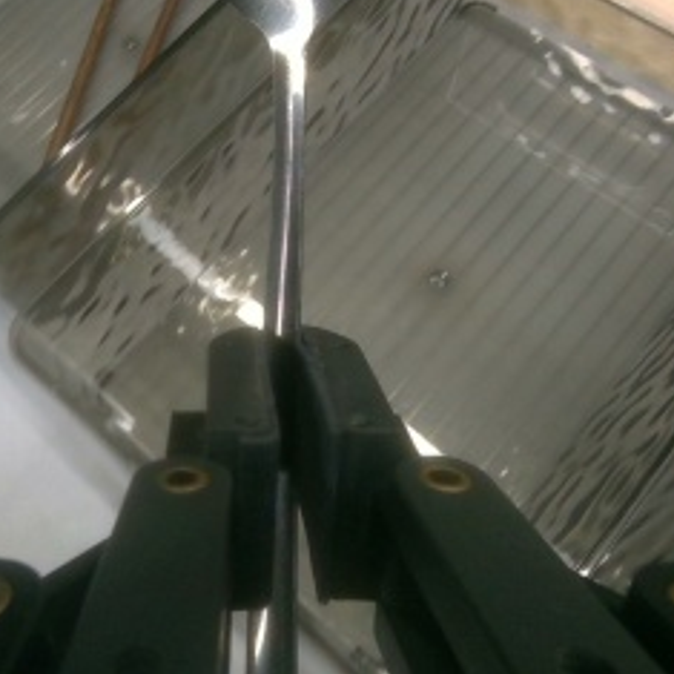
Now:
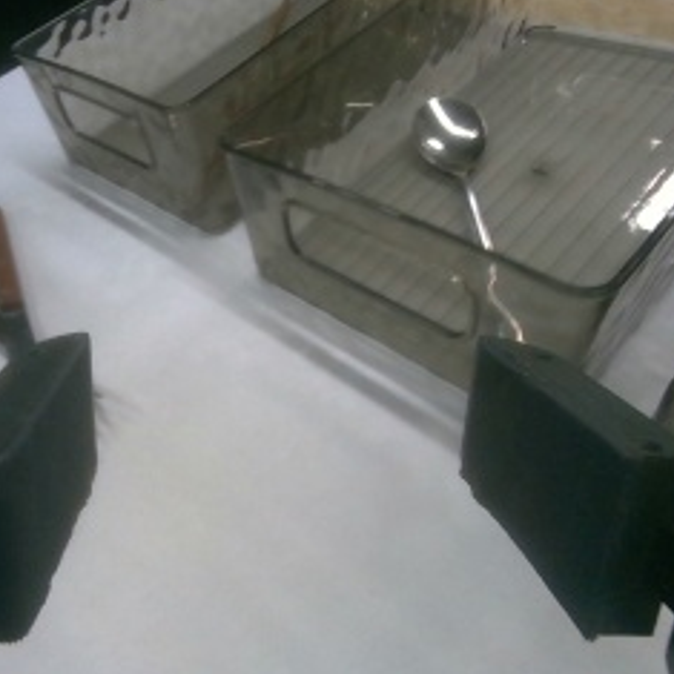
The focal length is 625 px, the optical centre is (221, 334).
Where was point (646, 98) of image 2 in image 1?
[580, 170]
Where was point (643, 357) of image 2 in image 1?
hidden
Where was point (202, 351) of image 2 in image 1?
[25, 513]
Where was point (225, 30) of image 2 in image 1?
out of view
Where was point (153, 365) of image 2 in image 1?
out of view
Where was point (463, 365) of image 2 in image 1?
[307, 614]
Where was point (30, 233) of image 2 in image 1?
out of view
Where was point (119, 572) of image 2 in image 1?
out of view
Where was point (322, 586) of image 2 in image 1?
out of view
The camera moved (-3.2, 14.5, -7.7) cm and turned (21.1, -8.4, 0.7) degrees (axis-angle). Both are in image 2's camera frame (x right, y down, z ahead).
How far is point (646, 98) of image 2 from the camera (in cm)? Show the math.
In image 1: (580, 170)
Lens distortion: small
With the camera's turn undone = (580, 170) rotated by (-21.1, 8.4, -0.7) degrees = (700, 395)
Shift in y = 395 - 98 = 297 px
Pixels from centre = 395 - 334 = 61 px
Depth = (focal length · move down - pixels from centre · move ahead) / shift = (625 · 14.5 - 61 · (-7.7)) / 297 = (9062.5 - (-469.7)) / 297 = 9532.2 / 297 = 32.1 cm
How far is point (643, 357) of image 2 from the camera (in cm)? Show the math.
In image 1: hidden, so can't triangulate
Depth by eye ≈ 23.2 cm
